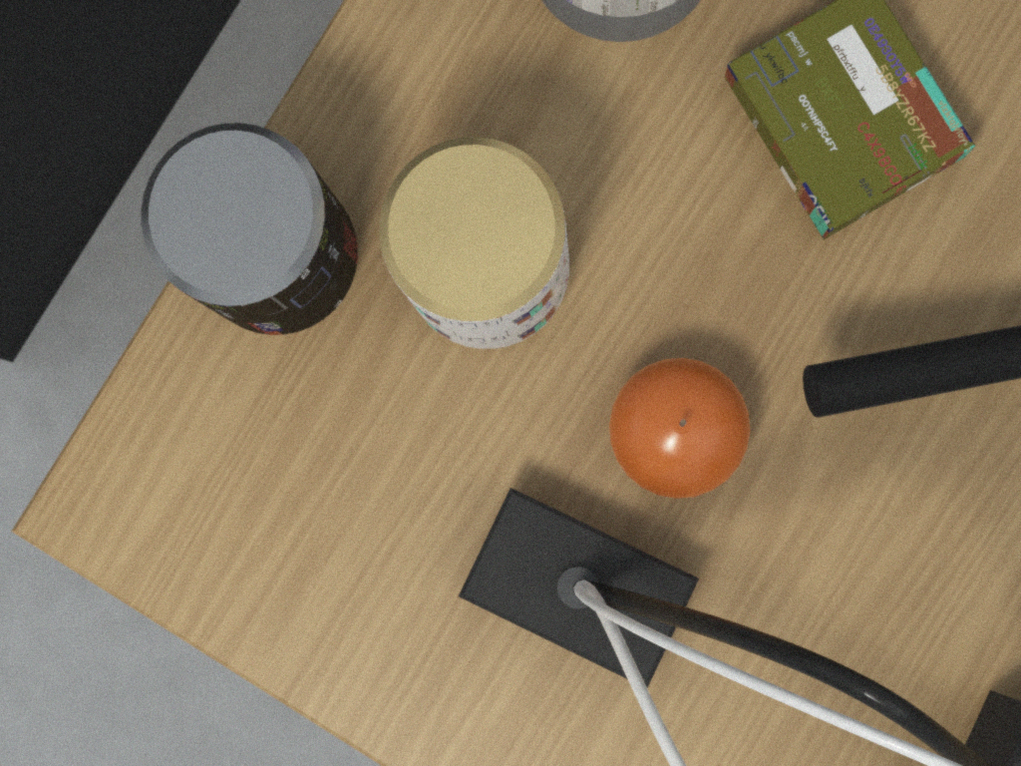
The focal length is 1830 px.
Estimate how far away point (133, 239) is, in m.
1.762
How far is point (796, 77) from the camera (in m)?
0.804
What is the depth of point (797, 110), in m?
0.803
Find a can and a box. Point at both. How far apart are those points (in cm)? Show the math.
Can: at (477, 241), depth ≈ 71.9 cm
Box: at (848, 111), depth ≈ 80.2 cm
Difference in the image plane ≈ 17.3 cm
Depth difference = 80.2 - 71.9 = 8.3 cm
Distance = √(difference in the image plane² + depth difference²) = √(17.3² + 8.3²) = 19.2 cm
